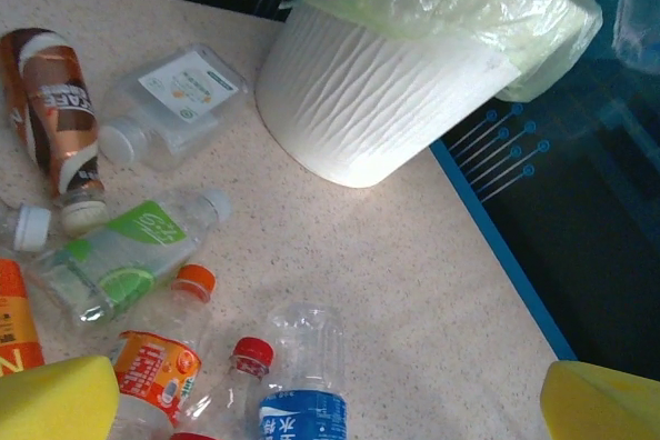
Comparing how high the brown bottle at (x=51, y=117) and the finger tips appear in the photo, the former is higher.
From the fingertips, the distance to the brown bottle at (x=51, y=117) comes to 322 millimetres.
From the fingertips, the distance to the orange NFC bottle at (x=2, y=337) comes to 221 millimetres.
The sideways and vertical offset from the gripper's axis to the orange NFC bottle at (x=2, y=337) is 174 millimetres left and 86 millimetres down.
